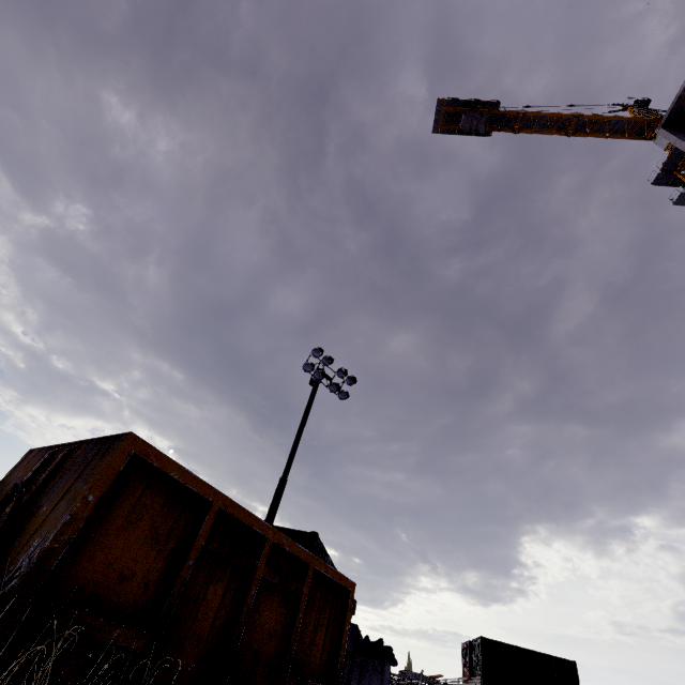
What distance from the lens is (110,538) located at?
2363 mm

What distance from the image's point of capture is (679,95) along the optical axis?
55.1 feet

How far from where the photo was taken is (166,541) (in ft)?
8.76

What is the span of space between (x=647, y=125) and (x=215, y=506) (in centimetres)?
5177

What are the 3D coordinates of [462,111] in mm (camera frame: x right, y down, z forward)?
(13228, -25338, 37625)

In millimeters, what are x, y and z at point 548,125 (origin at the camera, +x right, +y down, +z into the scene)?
(22352, -23513, 37156)

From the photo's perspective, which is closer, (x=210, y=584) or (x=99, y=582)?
(x=99, y=582)

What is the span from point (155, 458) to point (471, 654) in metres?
33.7

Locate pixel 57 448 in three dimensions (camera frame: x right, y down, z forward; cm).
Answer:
(-253, 94, 304)

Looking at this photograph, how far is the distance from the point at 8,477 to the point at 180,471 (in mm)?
1823

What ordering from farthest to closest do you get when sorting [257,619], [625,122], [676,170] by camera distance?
[625,122]
[676,170]
[257,619]

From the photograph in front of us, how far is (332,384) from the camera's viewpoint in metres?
16.4

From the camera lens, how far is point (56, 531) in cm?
209

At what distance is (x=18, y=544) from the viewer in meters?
2.21

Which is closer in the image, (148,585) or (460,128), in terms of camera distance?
(148,585)

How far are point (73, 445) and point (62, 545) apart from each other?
3.62ft

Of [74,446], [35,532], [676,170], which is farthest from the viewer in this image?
[676,170]

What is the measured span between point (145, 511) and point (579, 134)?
49.3 m

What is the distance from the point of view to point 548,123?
36938 millimetres

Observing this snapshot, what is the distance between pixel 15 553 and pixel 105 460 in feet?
2.19

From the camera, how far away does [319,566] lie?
157 inches

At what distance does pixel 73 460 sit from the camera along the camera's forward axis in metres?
2.71

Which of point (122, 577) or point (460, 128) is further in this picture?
point (460, 128)
